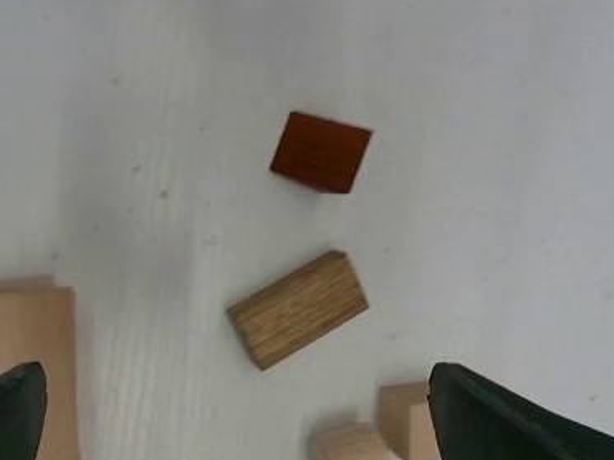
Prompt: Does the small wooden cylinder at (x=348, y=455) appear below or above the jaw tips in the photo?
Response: below

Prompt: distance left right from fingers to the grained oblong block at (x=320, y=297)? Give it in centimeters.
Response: right: 3.3 centimeters

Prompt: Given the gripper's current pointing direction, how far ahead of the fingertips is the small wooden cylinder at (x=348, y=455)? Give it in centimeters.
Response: approx. 4.7 centimeters

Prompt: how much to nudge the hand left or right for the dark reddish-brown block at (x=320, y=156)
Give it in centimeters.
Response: right: 3.2 centimeters

